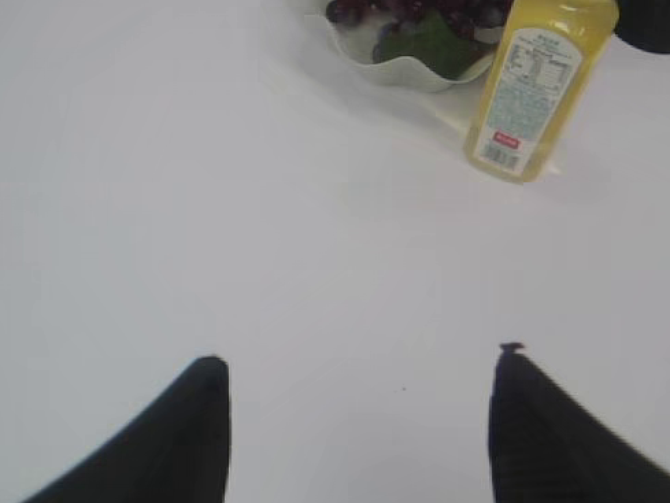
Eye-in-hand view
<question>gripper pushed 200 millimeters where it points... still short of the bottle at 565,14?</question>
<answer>yep</answer>
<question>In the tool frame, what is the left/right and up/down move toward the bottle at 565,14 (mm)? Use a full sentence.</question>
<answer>The planar move that aligns the end effector with the bottle at 565,14 is 118 millimeters right and 47 millimeters up.</answer>
